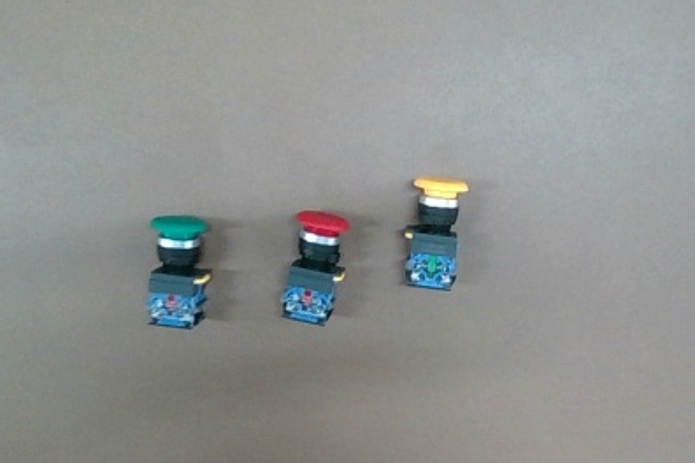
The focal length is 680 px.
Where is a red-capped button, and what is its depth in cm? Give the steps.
Location: (322, 223)
Endpoints: (300, 223), (348, 223)
Apparent size = 348 - 300 = 48 px
Physical size ≈ 3.3 cm
Distance = focal length · physical size / apparent size = 680 · 3.3 / 48 = 46.8 cm
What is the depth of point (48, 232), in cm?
50.1
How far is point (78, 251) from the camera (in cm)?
50.5
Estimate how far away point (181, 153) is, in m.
0.490
